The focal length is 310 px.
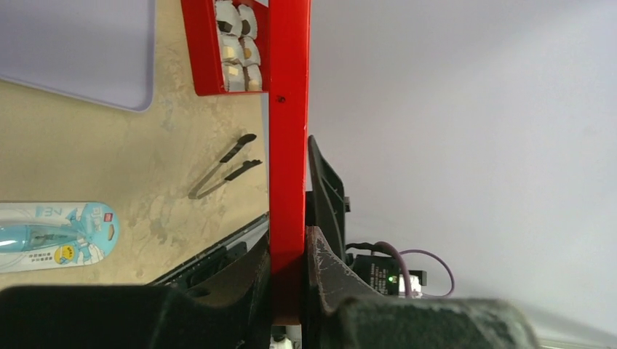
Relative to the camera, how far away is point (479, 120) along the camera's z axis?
713 mm

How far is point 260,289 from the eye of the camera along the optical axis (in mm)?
75

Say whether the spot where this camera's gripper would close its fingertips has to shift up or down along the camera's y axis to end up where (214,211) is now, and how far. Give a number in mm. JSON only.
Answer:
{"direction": "down", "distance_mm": 47}

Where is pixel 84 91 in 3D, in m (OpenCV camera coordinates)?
(-0.290, -0.109, 0.391)

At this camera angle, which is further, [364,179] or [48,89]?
[364,179]

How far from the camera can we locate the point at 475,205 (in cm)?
74.8

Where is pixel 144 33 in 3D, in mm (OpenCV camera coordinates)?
(-260, -222, 476)

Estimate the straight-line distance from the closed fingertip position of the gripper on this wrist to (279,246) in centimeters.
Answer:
4.2

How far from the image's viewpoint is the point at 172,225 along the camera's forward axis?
0.54 metres

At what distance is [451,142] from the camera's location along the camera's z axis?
74.1 cm

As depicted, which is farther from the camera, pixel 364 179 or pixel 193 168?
pixel 364 179

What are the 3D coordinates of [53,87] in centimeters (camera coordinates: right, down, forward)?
(-30.0, -10.4, 35.7)

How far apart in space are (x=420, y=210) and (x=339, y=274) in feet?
2.48

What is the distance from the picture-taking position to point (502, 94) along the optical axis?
68.9 cm

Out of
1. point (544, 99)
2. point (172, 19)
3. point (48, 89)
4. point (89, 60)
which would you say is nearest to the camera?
point (48, 89)

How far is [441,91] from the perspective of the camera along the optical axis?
0.73 metres

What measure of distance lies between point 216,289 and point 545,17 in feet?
2.75

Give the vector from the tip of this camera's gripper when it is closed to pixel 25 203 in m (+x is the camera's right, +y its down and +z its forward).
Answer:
(-0.302, 0.003, 0.184)

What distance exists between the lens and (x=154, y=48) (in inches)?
19.08

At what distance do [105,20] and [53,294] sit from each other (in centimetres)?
51.1

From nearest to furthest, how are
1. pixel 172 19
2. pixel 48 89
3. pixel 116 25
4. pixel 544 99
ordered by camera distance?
1. pixel 48 89
2. pixel 116 25
3. pixel 172 19
4. pixel 544 99

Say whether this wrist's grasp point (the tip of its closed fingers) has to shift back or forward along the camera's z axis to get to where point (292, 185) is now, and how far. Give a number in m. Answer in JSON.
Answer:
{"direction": "back", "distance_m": 0.044}

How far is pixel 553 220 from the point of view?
0.70m

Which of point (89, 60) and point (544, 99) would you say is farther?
point (544, 99)

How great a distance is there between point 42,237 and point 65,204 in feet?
0.16

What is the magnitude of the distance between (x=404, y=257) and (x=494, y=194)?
0.27 meters

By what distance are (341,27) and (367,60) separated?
109 millimetres
